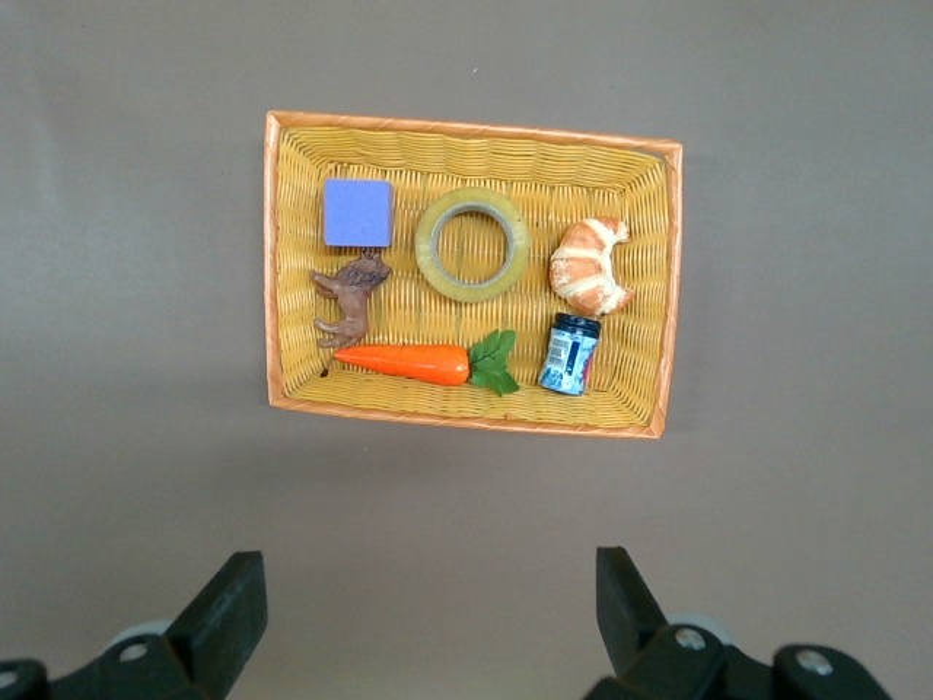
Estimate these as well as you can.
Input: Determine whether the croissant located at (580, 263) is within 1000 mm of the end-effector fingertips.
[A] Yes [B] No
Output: A
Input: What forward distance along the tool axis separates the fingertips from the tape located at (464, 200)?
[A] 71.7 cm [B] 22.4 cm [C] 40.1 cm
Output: C
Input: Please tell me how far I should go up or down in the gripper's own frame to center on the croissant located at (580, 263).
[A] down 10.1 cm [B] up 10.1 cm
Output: B
